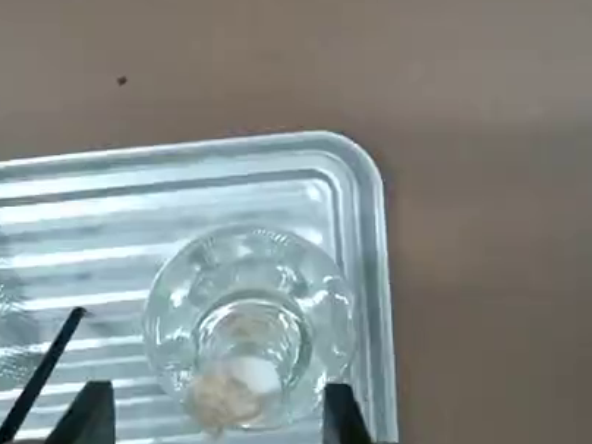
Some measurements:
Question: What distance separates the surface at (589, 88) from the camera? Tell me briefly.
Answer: It's roughly 0.254 m from the lens.

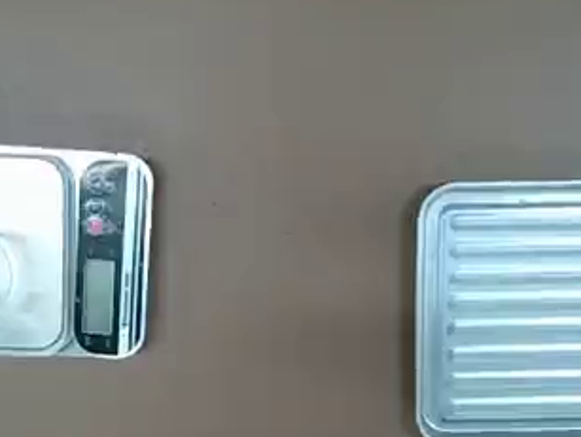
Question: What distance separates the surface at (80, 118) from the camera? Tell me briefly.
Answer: It's roughly 0.524 m from the lens.

